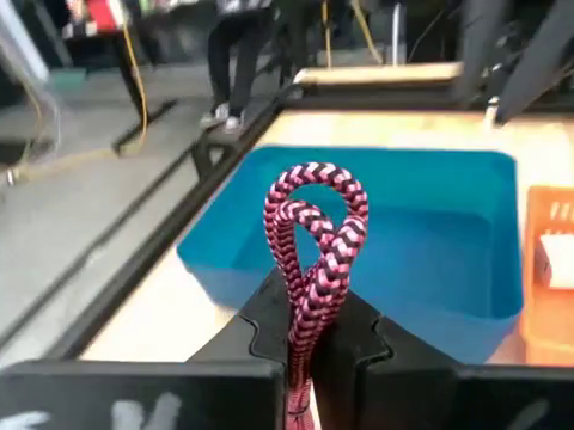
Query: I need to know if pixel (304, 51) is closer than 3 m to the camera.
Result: Yes
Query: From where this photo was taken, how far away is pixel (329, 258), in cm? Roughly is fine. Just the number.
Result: 7
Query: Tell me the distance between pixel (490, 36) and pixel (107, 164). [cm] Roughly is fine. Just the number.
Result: 248
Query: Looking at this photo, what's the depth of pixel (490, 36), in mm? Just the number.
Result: 181
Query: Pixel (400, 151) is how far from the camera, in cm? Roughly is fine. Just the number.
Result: 38
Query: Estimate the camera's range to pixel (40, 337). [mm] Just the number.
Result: 1355
